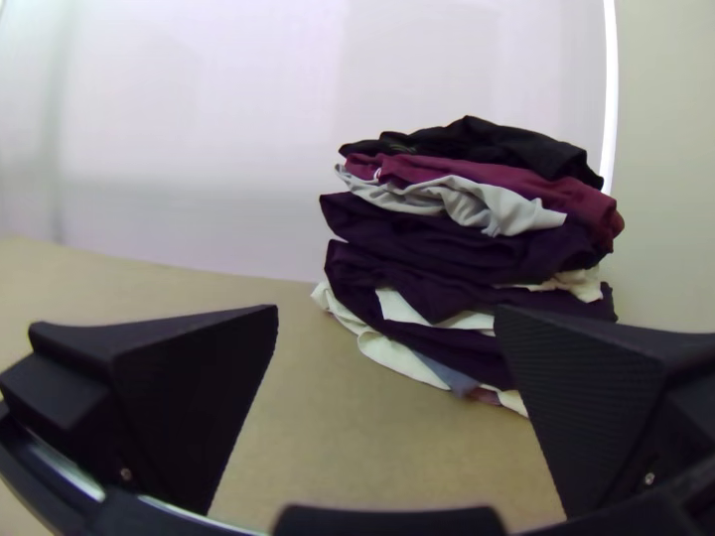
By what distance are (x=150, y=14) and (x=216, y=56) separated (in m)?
0.234

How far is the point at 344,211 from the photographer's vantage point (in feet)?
1.278

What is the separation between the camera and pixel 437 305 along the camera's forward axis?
30.7 centimetres

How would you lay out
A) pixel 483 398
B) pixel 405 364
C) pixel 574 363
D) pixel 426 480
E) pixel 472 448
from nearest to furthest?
1. pixel 574 363
2. pixel 426 480
3. pixel 472 448
4. pixel 483 398
5. pixel 405 364

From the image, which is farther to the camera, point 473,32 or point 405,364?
point 473,32

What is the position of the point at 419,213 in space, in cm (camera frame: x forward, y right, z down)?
(32.9, 6.1, -5.3)

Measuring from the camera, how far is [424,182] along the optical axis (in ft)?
1.007

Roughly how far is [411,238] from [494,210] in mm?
93

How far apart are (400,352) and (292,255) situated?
0.365 m

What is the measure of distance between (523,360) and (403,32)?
2.099 feet

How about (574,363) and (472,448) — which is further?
(472,448)

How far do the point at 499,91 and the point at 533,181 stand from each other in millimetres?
413

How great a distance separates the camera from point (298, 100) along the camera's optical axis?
57.1 cm

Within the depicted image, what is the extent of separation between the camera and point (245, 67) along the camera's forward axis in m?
0.547

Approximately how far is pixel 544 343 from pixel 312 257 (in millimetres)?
600

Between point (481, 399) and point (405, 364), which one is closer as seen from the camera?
point (481, 399)

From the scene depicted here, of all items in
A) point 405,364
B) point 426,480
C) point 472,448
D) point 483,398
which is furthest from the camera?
point 405,364

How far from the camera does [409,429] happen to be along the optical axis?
0.861 feet

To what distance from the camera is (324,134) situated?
591mm

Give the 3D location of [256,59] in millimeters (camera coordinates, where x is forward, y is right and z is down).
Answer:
(542, -204, -389)

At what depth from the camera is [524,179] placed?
266mm

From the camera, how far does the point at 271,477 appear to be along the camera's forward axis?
20.2cm

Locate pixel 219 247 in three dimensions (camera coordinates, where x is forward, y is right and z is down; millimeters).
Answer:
(654, -280, -35)
